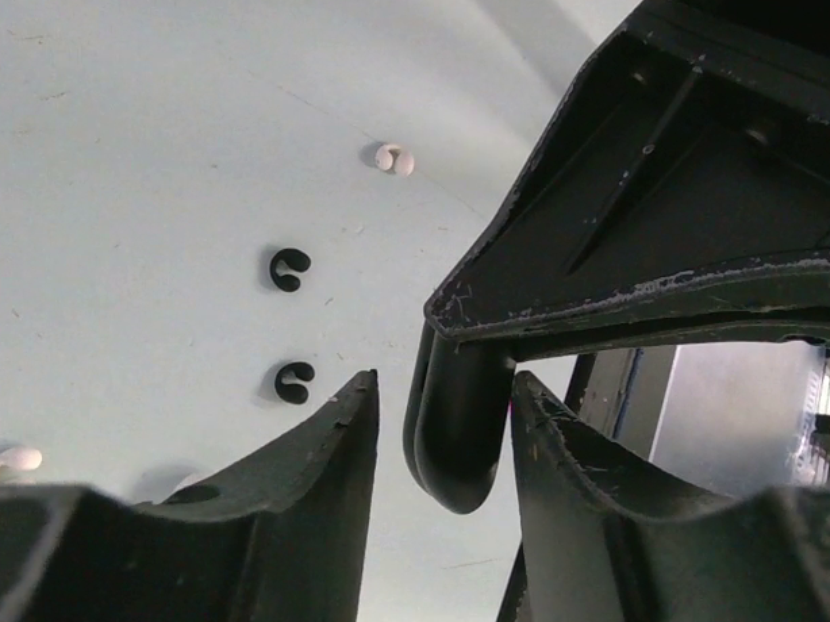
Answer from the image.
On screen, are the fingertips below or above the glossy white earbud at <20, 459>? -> above
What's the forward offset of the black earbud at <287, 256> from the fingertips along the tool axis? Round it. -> 18 centimetres
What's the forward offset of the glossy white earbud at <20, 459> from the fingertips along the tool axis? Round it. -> 4 centimetres
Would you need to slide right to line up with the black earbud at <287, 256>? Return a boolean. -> false
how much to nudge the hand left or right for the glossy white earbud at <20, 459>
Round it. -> 20 centimetres left
